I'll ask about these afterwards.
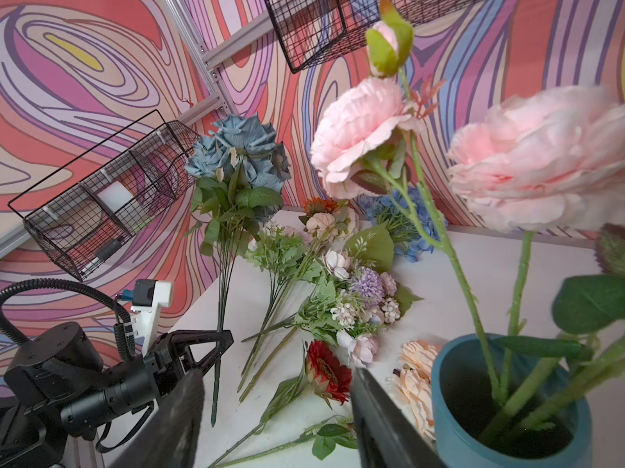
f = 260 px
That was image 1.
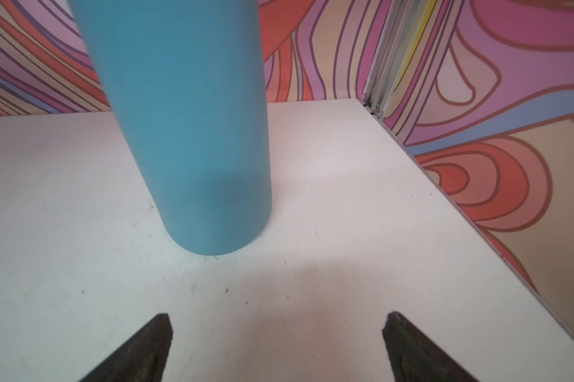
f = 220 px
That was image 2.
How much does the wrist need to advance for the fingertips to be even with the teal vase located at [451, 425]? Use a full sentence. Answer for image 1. Projected onto the approach axis, the distance from the fingertips to the teal vase located at [451, 425] comes to 2.7 cm.
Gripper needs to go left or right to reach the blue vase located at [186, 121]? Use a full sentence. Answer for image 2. The side of the gripper that the blue vase located at [186, 121] is on is the left.
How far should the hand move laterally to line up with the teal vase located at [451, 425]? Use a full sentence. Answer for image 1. Measured sideways from the fingers, the position of the teal vase located at [451, 425] is 10.5 cm right.
